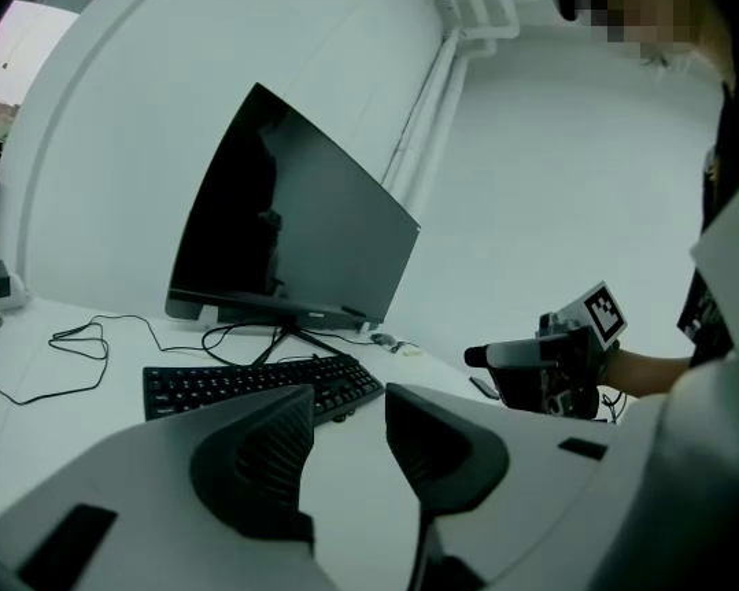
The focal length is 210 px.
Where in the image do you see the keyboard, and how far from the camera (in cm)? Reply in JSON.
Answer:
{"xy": [252, 386], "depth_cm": 27.1}

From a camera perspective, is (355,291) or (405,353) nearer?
(355,291)

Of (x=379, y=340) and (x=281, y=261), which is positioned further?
(x=379, y=340)

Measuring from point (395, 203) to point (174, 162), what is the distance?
0.566 meters

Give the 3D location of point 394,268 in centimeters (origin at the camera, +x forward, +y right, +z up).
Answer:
(66.3, 8.0, 8.8)

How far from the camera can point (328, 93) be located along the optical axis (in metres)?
0.483

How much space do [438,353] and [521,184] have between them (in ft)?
3.090

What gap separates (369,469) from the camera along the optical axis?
0.851ft

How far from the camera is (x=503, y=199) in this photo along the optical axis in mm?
888

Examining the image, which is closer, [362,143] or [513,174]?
[362,143]

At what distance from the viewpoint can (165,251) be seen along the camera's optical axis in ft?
1.076

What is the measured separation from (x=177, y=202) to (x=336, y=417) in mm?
559

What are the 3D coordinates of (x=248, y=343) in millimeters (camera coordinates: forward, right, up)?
(421, -271, -113)

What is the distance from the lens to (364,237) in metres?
0.511

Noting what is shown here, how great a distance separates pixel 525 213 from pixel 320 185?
3.229 feet

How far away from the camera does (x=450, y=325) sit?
3.270 feet

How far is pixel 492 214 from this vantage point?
914mm

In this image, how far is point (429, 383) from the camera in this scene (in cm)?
66.3
